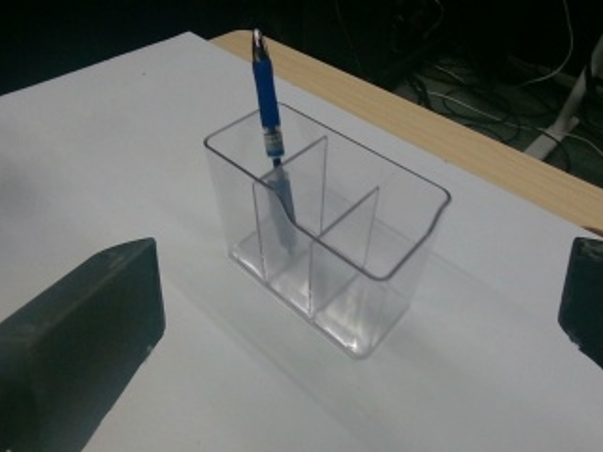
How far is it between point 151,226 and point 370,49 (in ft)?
4.656

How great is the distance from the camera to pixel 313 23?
1474 millimetres

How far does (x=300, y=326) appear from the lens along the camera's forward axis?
0.877 feet

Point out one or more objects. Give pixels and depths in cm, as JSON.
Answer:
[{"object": "whole pen", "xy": [270, 121], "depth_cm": 24.2}]

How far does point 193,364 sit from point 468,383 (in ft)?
0.544

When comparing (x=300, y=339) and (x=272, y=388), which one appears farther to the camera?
(x=300, y=339)

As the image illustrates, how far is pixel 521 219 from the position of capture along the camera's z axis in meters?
0.328

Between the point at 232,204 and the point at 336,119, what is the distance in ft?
0.714

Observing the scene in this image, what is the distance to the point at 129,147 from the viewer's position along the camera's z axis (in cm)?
39.6

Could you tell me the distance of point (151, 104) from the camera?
1.466 ft

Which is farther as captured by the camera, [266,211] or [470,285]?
[470,285]

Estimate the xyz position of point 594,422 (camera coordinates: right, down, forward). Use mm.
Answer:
(167, 112, 224)

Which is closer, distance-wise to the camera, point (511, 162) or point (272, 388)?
point (272, 388)

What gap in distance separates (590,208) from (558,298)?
0.459 ft

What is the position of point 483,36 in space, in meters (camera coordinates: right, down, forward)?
(0.702, -0.731, 1.538)

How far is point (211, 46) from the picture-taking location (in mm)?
543

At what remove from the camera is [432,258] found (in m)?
0.302

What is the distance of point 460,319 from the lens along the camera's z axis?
269mm
